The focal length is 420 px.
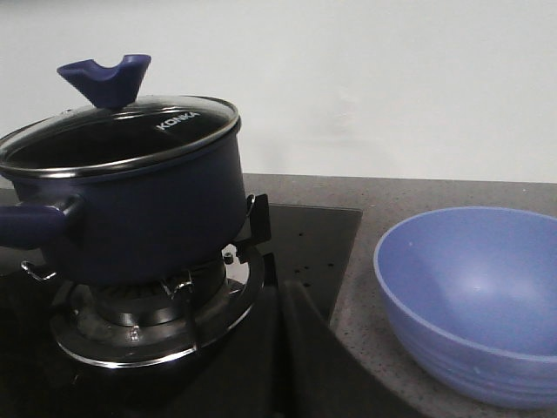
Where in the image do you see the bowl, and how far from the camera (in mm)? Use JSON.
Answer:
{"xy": [474, 300], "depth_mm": 322}

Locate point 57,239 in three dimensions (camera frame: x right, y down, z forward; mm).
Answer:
(-136, 24, 261)

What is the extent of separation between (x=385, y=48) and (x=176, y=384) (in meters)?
0.42

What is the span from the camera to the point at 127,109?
0.30 metres

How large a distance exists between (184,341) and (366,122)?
0.36 meters

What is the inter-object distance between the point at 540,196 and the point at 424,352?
333mm

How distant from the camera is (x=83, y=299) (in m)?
0.35

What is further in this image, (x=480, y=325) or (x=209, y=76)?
(x=209, y=76)

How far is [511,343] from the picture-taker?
0.941ft

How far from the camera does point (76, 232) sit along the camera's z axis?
257mm

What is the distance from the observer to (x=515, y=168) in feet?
1.74

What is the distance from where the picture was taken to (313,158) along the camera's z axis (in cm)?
58.0

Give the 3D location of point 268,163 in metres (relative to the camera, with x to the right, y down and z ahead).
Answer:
(-0.019, -0.052, 0.600)

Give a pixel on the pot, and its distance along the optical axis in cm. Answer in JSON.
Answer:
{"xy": [131, 205], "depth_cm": 25.5}

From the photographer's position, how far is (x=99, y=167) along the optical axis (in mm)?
241

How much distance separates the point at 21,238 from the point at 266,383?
19.7 cm

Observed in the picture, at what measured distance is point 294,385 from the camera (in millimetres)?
75

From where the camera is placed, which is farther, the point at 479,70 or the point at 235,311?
the point at 479,70
